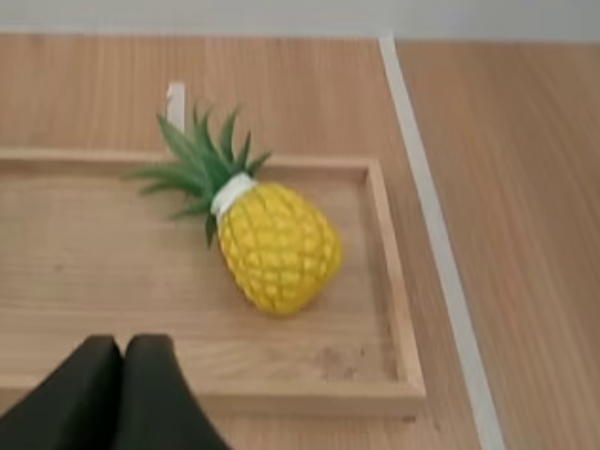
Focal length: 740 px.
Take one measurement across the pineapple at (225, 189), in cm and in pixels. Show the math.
True size ~ 12.9 cm
Edges: (160, 124), (321, 285)
Apparent size = sqrt((321 - 160)**2 + (285 - 124)**2) = 228 px
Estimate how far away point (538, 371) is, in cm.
39.4
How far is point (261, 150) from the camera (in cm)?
50.0
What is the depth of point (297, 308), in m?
0.39
